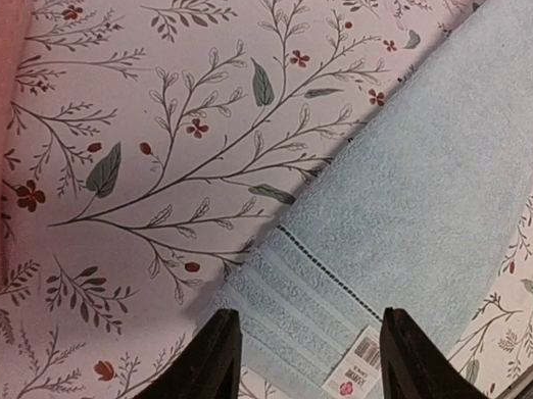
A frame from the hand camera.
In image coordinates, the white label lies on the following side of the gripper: right.
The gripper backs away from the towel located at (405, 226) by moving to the left.
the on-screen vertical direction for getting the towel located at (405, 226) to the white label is down
